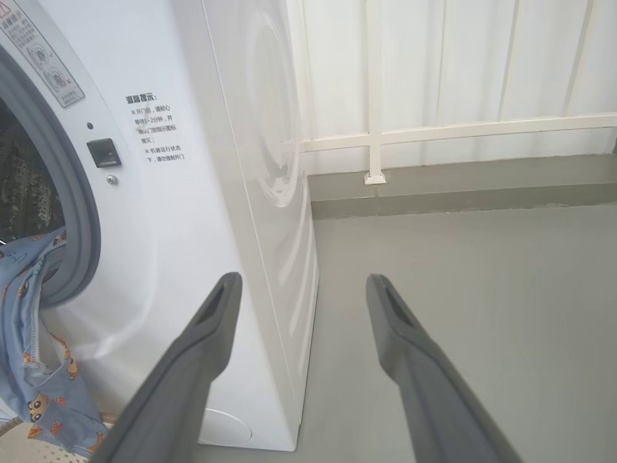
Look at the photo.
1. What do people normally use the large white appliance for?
Washing clothes
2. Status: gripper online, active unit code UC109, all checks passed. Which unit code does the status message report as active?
UC109
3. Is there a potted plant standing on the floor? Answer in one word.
No
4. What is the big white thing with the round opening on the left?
A washing machine
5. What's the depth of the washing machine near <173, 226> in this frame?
about 10.1 inches
